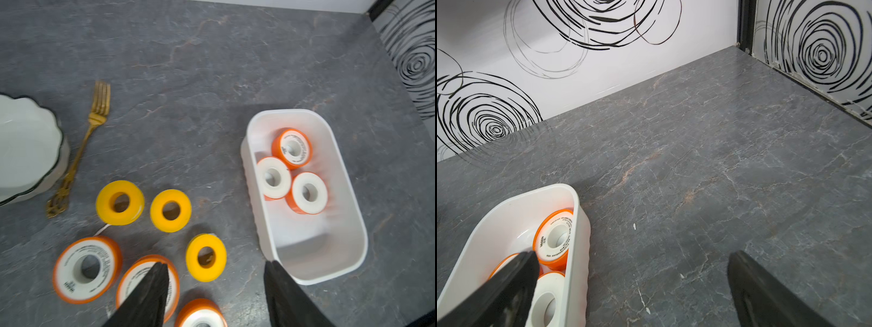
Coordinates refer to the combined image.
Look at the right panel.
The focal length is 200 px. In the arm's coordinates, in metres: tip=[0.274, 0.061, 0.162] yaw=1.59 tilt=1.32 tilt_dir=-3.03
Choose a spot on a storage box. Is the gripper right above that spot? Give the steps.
Storage box: pixel (581, 248)
Going straight down, the gripper lands at: (688, 324)
Offset right in the image: about -0.105 m
Offset up in the image: about 0.064 m
Image right, in the arm's axes = (cos(yaw), sin(yaw)) = (cos(1.59), sin(1.59)) = (-0.019, 1.000)
Image up, in the arm's axes = (-sin(yaw), cos(yaw)) = (-1.000, -0.019)
Move = offset right * image right + offset up * image up = -0.105 * (-0.019, 1.000) + 0.064 * (-1.000, -0.019) = (-0.062, -0.106) m
Target = tip + move = (0.274, 0.061) + (-0.062, -0.106) = (0.212, -0.045) m
Distance to move = sqrt((-0.062)^2 + (-0.106)^2) = 0.123 m
Lined up (within 0.02 m)? 0.123 >= 0.02, so no
